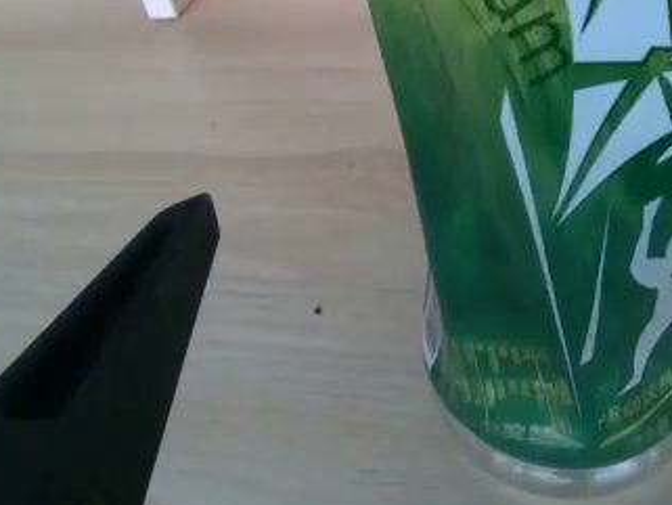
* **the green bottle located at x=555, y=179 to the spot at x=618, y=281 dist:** 27 millimetres
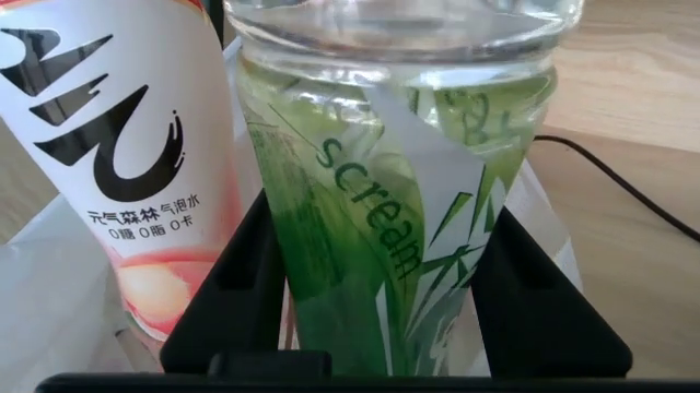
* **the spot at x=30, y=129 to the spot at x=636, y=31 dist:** 428 millimetres
